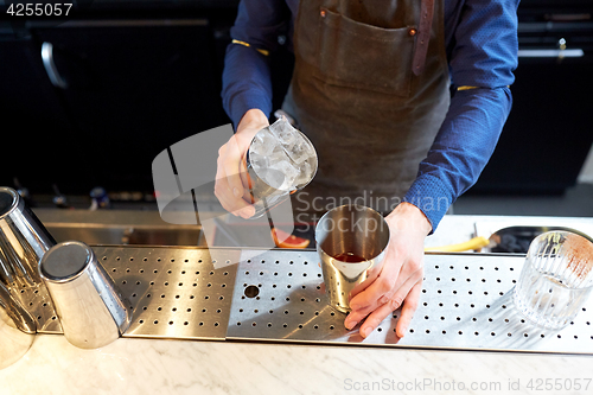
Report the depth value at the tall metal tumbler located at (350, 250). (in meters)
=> 0.912 meters
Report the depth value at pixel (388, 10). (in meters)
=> 1.110 meters
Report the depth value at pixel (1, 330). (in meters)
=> 0.813 meters
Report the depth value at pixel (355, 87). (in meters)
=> 1.216 meters
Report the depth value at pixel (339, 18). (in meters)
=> 1.139 meters
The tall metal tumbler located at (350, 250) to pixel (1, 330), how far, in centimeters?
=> 46.8 centimeters
